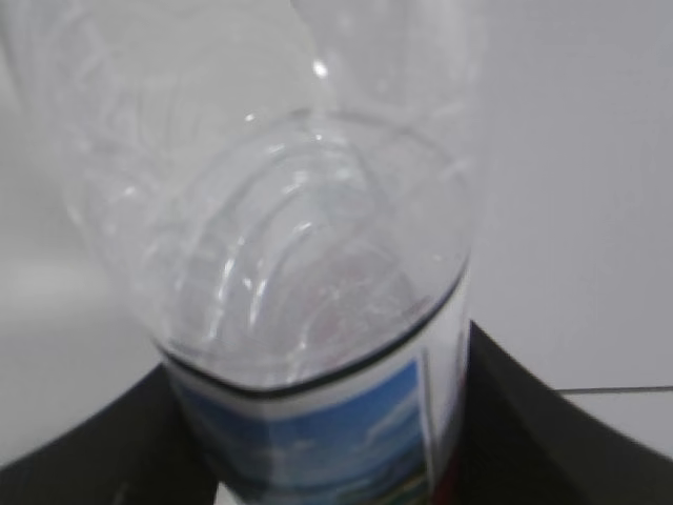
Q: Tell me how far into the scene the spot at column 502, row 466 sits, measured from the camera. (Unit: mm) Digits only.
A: 75
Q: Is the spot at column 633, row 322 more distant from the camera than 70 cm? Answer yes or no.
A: no
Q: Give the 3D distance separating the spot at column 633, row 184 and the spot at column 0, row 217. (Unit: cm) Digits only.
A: 32.3
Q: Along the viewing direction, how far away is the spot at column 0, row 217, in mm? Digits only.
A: 206
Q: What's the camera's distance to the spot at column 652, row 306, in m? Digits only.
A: 0.305
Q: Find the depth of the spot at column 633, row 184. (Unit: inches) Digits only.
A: 12.0
